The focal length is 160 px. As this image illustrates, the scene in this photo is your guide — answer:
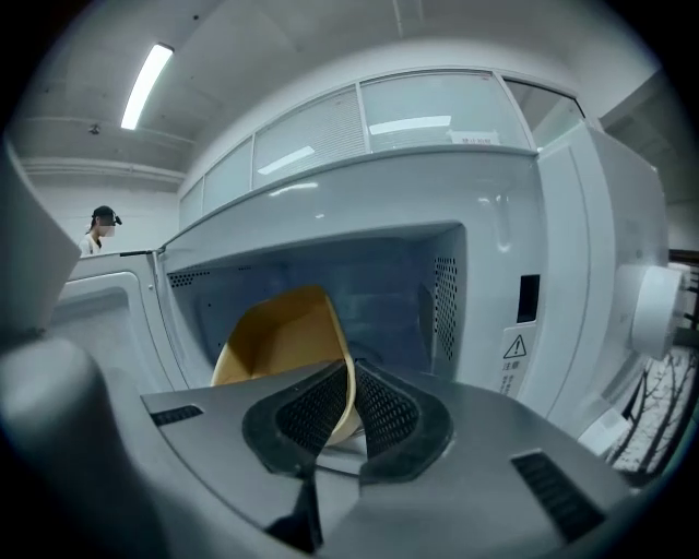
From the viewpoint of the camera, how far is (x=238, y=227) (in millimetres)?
87

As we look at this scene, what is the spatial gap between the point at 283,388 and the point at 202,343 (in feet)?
0.67

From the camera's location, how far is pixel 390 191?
2.45 inches

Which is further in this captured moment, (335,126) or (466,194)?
(335,126)

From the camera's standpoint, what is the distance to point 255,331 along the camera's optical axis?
0.566 ft

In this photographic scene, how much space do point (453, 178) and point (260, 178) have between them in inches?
65.79

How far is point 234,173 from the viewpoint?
1.34 m

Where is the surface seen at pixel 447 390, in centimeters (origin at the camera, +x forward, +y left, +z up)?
(6.2, -4.5, -5.2)

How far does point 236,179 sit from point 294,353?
194.8 centimetres

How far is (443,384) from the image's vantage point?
6.7cm

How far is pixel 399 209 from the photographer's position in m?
0.06

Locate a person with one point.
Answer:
[104, 226]

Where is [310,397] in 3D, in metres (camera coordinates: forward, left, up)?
(0.069, 0.019, -0.058)

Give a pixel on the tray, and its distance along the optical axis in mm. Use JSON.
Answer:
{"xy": [279, 332], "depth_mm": 183}

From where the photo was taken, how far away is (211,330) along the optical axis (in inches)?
7.48

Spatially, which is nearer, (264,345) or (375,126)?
(264,345)

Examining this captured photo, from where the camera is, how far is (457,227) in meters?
0.07

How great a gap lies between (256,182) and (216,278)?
1497 mm

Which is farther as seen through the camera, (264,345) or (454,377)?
(264,345)
